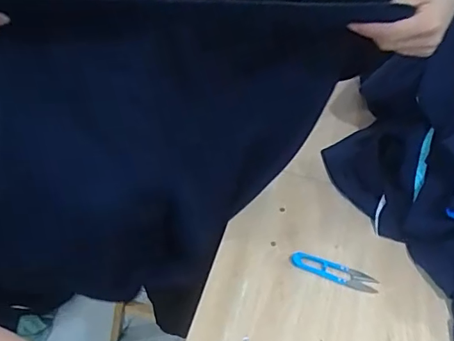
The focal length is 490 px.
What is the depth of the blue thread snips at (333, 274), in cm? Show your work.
Edges: (289, 256), (377, 289)
Real size ≈ 13.0 cm
Apparent size = sqrt((377 - 289)^2 + (289 - 256)^2) = 94 px
Depth = focal length * real size / apparent size = 490 * 13.0 / 94 = 67.8 cm
